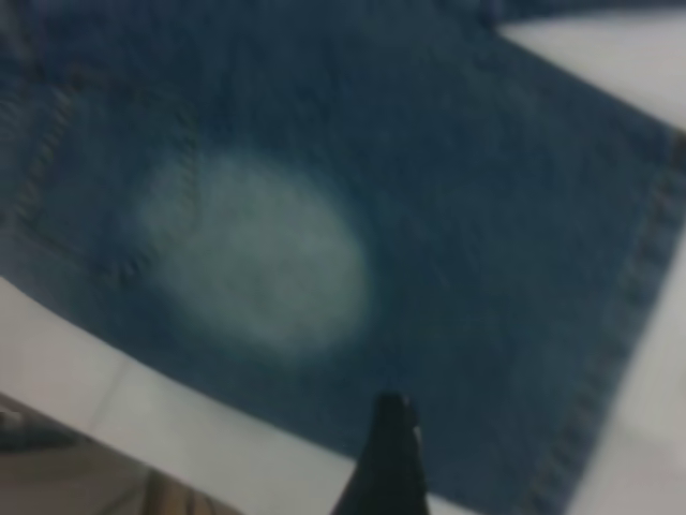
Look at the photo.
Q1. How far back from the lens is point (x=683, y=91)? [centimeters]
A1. 32.9 cm

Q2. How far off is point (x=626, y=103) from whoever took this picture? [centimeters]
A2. 33.6 cm

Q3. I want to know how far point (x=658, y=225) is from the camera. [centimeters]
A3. 32.6 cm

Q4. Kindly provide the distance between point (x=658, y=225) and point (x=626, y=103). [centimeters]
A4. 6.5 cm

